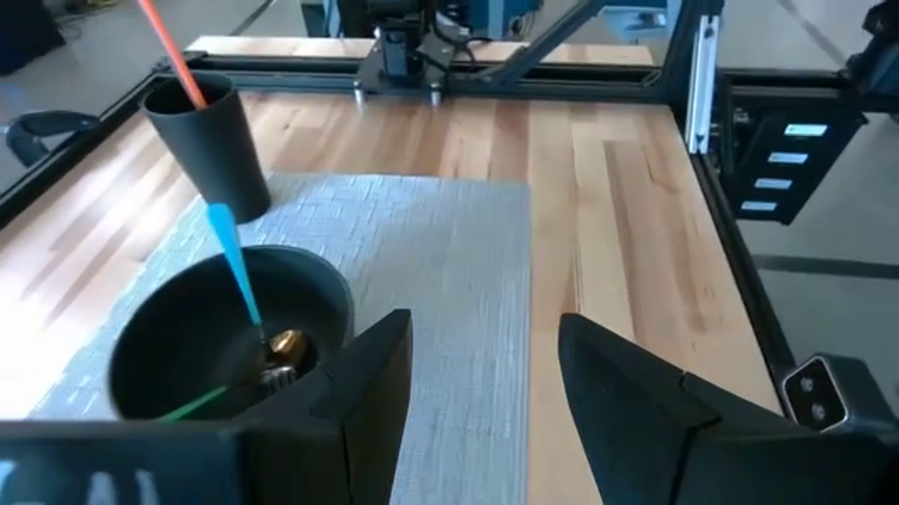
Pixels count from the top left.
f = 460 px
the bowl at (188, 345) approach depth from the fingertips: 0.190 metres
the orange stick at (186, 77) approach depth from the fingertips: 0.335 metres
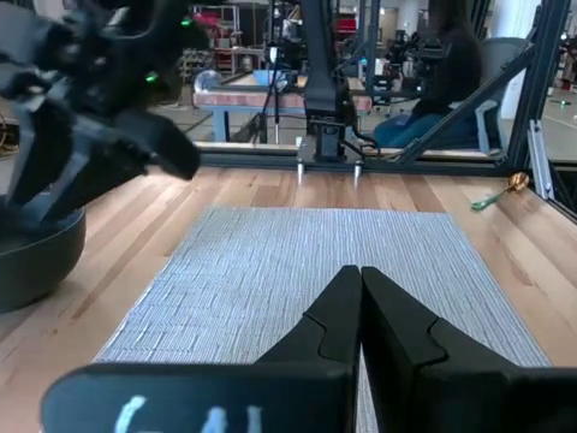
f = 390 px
the bowl at (10, 254) approach depth from the fingertips: 0.185 metres
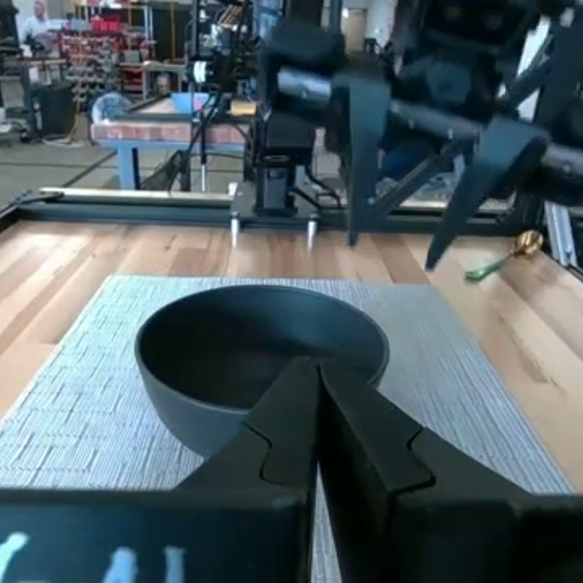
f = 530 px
the bowl at (219, 340) approach depth from the fingertips: 0.246 metres
